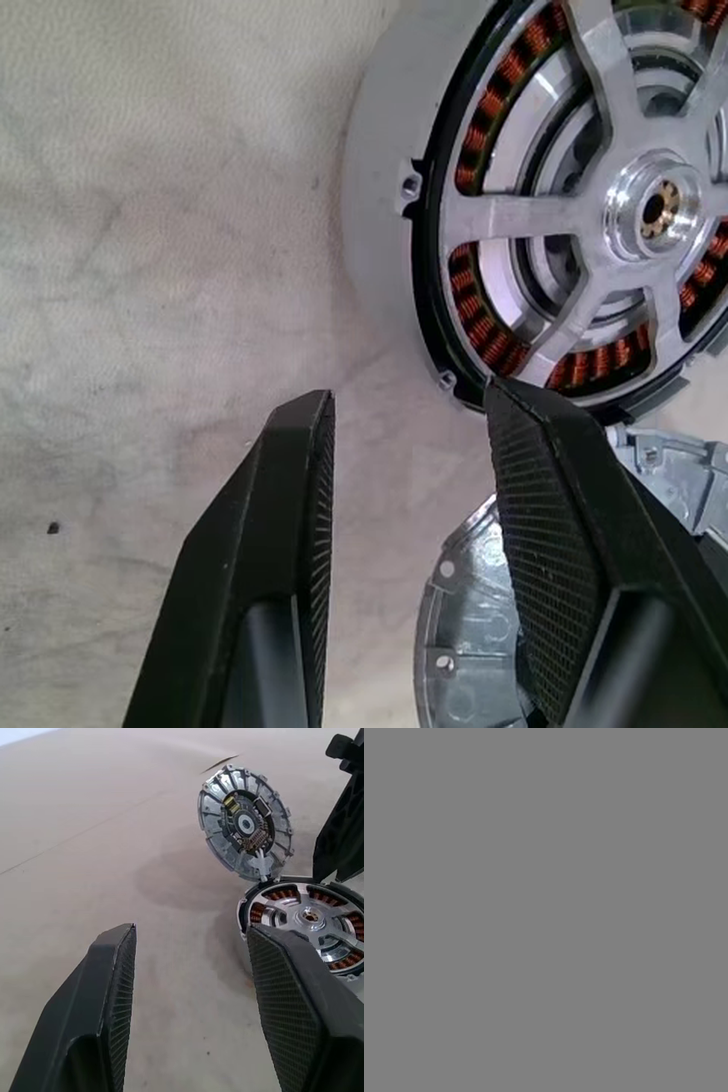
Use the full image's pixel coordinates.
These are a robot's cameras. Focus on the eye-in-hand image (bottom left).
The distance from the camera to the housing @ column 311, row 924 is 204 mm.
The spot at column 56, row 865 is at a depth of 293 mm.
The estimated depth of the lid @ column 246, row 825 from the camera is 229 mm.
The difference in camera distance, the spot at column 329, row 942 minus the spot at column 112, row 1087, is 131 mm.
The distance between the lens and the spot at column 346, row 803 is 214 mm.
With the spot at column 211, row 1089 set to zero depth, the spot at column 70, row 881 sits at 124 mm.
